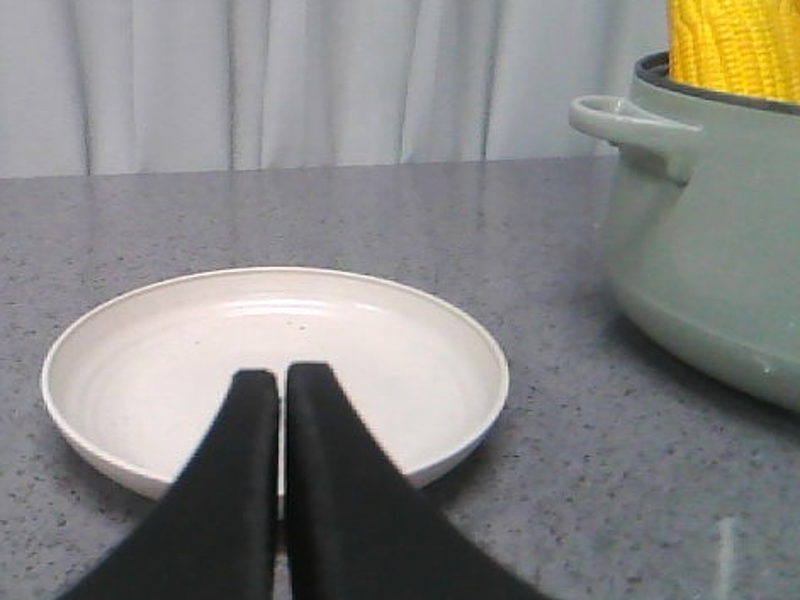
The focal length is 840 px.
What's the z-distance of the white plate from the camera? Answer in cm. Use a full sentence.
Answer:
From the lens, the white plate is about 38.8 cm away.
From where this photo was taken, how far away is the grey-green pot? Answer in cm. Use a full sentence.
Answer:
The grey-green pot appears at a camera distance of 35.3 cm.
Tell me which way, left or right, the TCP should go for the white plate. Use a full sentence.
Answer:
The white plate is positioned to the gripper's left.
